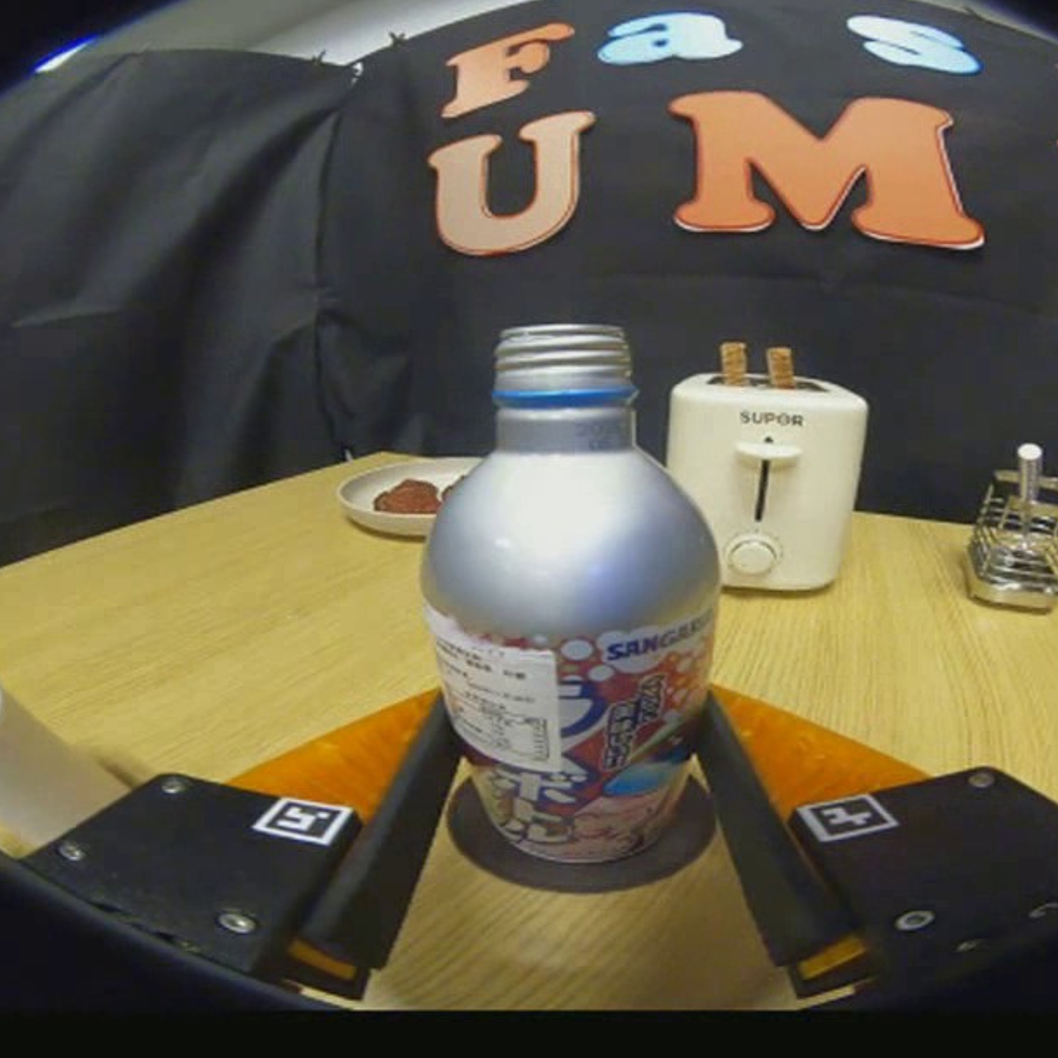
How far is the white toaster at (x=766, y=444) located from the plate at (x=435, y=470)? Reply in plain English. I get 392 millimetres.
